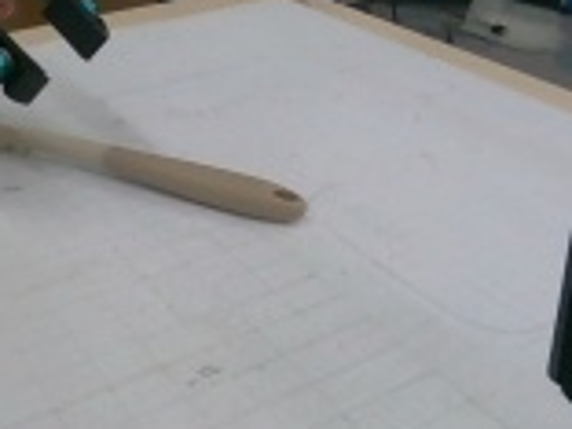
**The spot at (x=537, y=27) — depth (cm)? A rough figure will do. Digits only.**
281

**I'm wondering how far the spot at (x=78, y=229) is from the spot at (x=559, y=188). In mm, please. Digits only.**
268

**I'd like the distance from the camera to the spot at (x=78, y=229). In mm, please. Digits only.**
409

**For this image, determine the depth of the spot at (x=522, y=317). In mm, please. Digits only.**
373

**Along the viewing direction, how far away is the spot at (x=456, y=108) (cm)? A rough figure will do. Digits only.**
57

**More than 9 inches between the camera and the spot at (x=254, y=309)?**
Yes.

